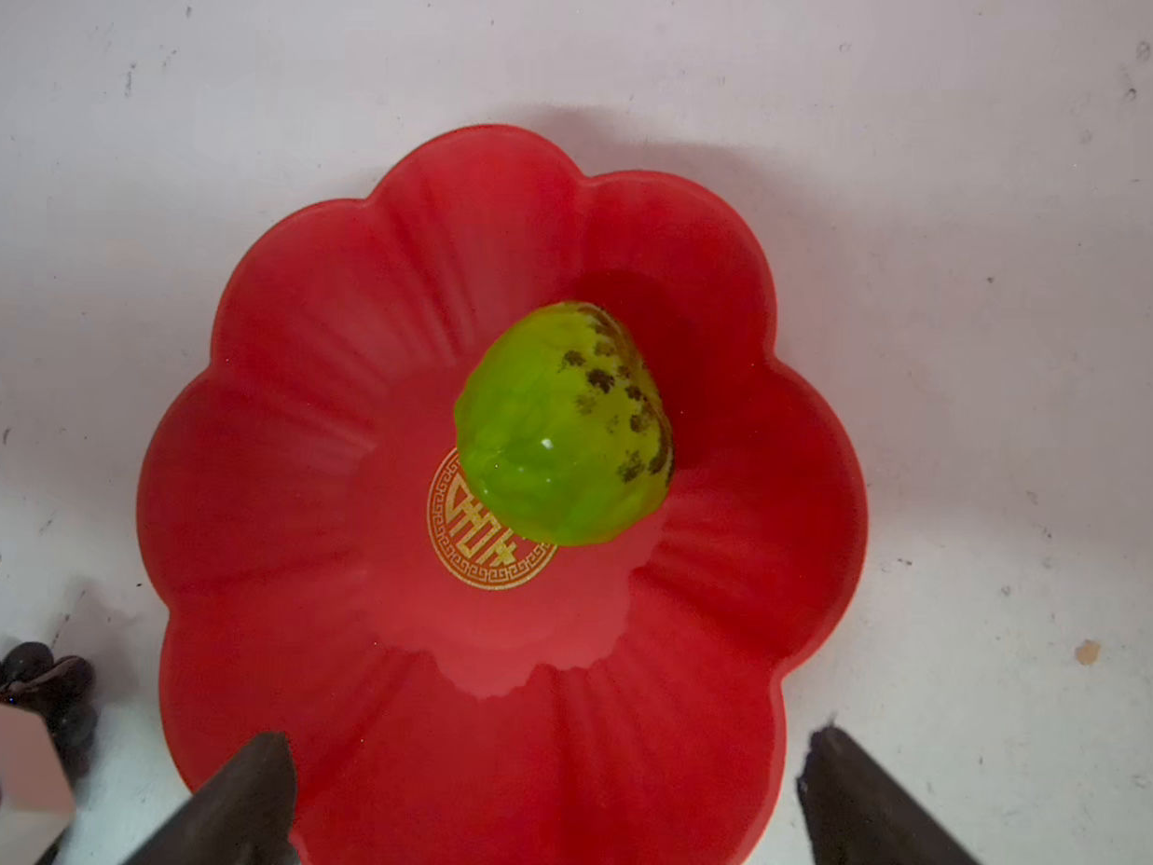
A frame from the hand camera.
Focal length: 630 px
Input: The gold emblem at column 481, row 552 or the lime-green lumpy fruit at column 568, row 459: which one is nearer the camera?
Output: the lime-green lumpy fruit
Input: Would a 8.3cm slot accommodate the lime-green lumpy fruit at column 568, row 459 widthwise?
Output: yes
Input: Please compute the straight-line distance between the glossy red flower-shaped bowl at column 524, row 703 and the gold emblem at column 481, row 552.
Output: approx. 5.6cm
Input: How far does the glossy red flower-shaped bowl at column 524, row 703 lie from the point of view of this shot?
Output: approx. 23.6cm
